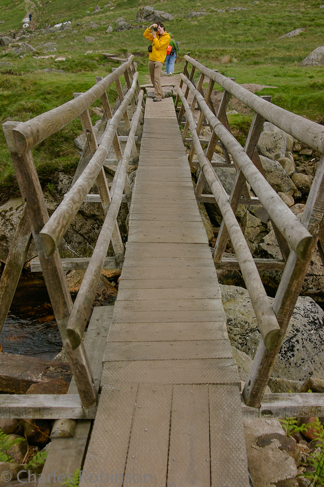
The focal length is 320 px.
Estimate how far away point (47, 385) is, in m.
2.699
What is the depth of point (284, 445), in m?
2.346
